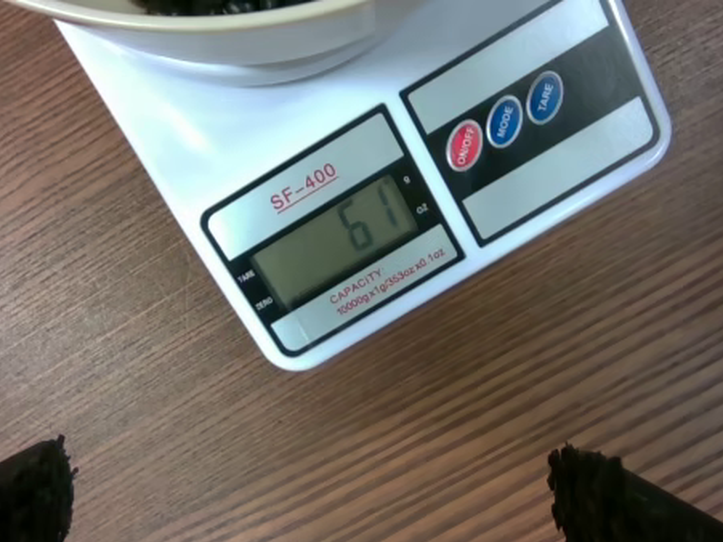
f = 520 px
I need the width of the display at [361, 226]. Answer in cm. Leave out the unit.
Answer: 2.1
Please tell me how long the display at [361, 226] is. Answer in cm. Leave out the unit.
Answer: 5.0
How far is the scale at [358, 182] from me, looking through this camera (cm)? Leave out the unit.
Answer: 16.2
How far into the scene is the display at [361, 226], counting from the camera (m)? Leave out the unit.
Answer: 0.165
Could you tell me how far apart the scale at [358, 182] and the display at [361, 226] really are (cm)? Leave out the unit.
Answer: 1.4
